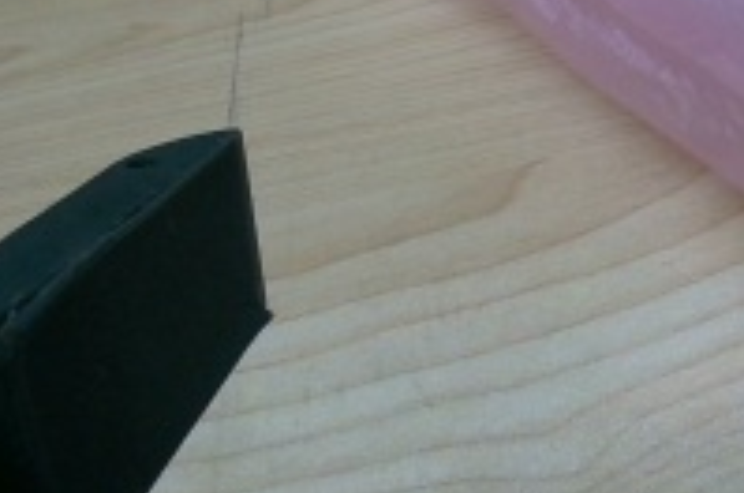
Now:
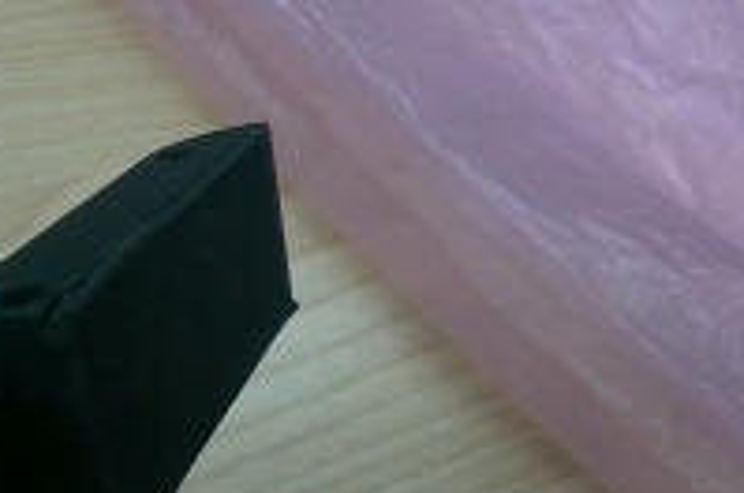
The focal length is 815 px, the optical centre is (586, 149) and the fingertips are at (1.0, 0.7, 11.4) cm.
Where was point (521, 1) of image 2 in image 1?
out of view
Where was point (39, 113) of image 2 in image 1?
[496, 116]
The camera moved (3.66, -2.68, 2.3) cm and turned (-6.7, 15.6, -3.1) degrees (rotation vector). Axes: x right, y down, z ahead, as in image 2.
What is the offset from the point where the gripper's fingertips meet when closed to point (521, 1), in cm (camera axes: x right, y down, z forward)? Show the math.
Match in image 1: out of view, so can't triangulate
Depth ≈ 21.5 cm
Right of the camera = (x − centre x) × depth / focal length = (521 − 586) × 21.5 / 815 = -1.7 cm
Down from the camera = (y − centre y) × depth / focal length = (1 − 149) × 21.5 / 815 = -3.9 cm
Offset = (right, down, depth) − fingertips = (-1.7, -3.9, 21.5) − (1.0, 0.7, 11.4) = (-2.7, -4.6, 10.1) cm
Would closing now pinch that exact spot? no
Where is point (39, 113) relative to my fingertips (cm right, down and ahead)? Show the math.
Match in image 1: (496, 116)
Lens distortion: small
With the camera's turn undone = (496, 116) rotated by (6.7, -15.6, 3.1) degrees = (260, 2)
Parallax in x = 260 − 39 = 221 px
Pixels from centre = 260 − 586 = -326 px
Depth = (focal length × move right − pixels from centre × move ahead) / parallax = (815 × 3.66 − (-326) × 2.3) / 221 = (2982.9 − (-749.8)) / 221 = 3732.7 / 221 = 16.9 cm
Right of the camera ≈ -11.5 cm
Down from the camera ≈ -0.8 cm
Offset = (right, down, depth) − fingertips = (-11.5, -0.8, 16.9) − (1.0, 0.7, 11.4) = (-12.5, -1.5, 5.5) cm
Would closing now pinch that exact spot? no
